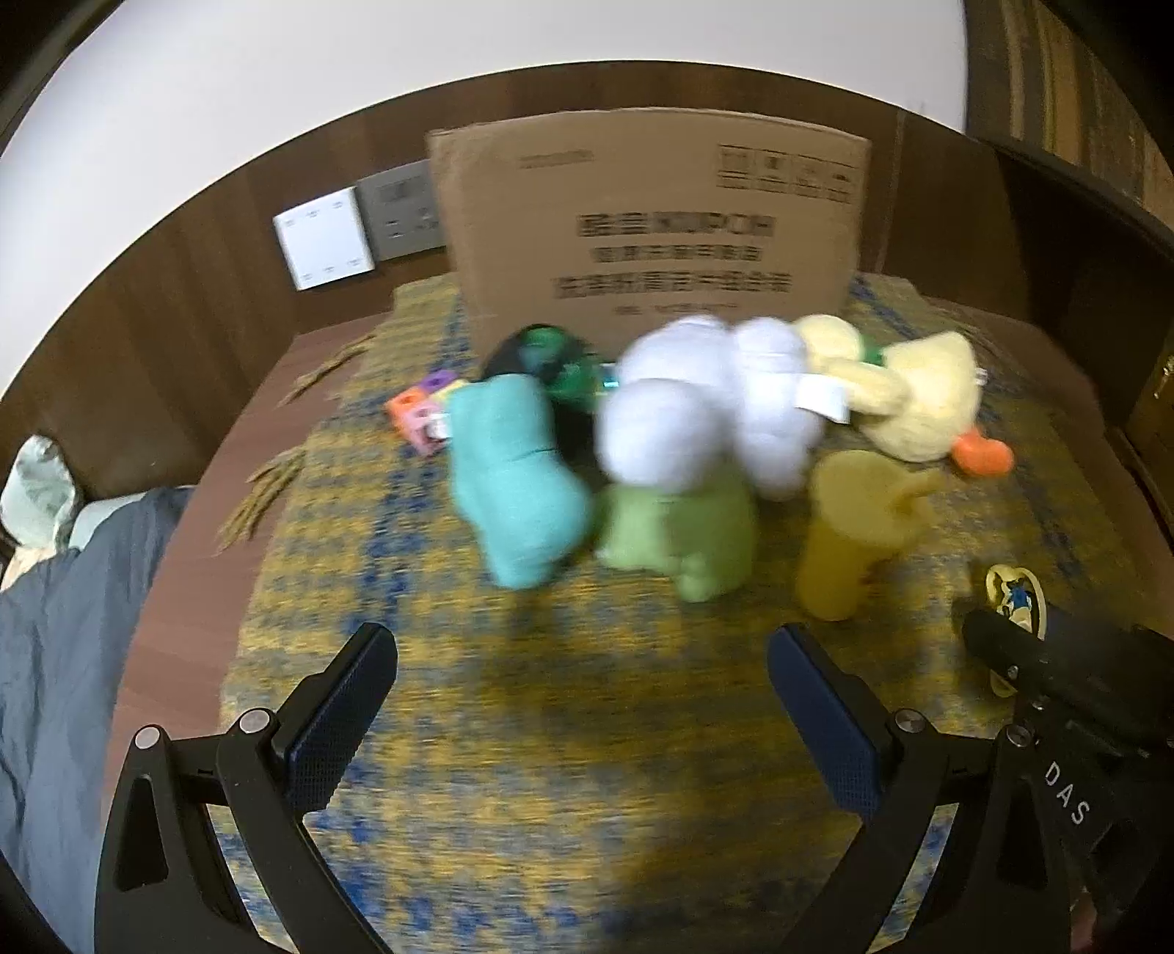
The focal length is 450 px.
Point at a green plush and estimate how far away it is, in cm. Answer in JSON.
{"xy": [695, 538], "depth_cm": 14.7}
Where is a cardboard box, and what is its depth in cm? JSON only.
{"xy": [605, 227], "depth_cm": 19.8}
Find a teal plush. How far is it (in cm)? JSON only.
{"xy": [527, 508], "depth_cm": 13.7}
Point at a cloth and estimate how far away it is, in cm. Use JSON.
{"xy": [580, 766], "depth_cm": 12.8}
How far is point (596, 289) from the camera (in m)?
0.225
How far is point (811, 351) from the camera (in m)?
0.190
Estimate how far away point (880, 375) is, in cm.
16.0
